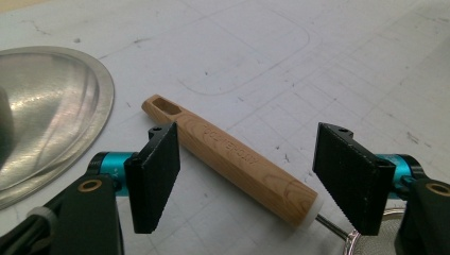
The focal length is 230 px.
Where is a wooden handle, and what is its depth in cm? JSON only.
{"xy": [261, 179], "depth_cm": 11.5}
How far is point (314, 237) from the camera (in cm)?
11.8
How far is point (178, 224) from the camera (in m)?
0.119
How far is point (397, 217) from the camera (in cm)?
10.5
